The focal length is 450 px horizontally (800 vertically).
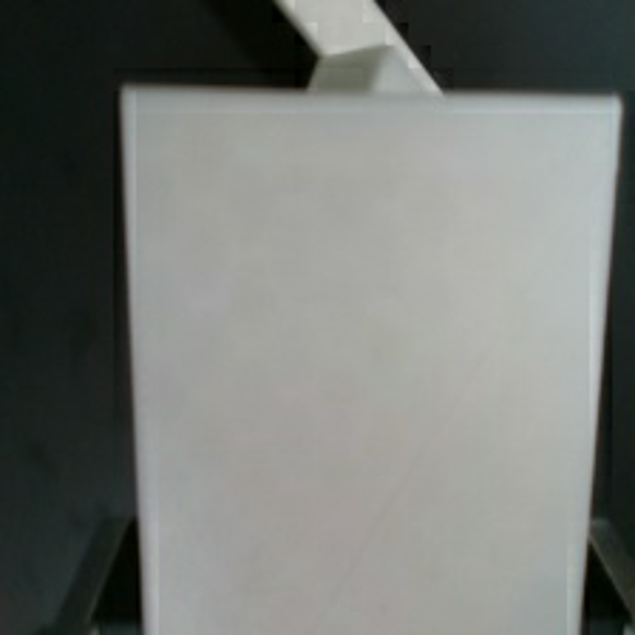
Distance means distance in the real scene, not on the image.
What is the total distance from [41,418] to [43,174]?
69 mm

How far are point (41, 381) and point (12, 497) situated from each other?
40 millimetres

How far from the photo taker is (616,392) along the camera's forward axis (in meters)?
0.25

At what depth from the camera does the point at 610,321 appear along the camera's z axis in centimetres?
24.3

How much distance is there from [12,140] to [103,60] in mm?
46

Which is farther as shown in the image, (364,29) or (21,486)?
(21,486)

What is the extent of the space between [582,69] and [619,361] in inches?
3.70

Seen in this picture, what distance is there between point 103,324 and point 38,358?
3.3 cm

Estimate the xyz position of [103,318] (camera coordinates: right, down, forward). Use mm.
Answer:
(-106, 2, 218)

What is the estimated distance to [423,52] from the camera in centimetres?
21.3

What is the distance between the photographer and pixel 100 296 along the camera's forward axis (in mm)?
216

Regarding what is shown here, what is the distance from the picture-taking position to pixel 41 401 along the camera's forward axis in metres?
0.22

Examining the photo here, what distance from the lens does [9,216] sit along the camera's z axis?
206 mm

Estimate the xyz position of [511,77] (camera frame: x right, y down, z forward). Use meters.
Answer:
(0.092, -0.064, 0.218)

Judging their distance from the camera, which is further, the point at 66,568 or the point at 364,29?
the point at 66,568

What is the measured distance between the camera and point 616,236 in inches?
9.26

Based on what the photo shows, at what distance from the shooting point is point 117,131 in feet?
0.67

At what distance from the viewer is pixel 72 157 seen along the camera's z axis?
204 mm

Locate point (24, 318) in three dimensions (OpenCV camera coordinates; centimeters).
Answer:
(-14.2, 0.2, 21.4)

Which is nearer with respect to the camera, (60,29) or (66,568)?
(60,29)
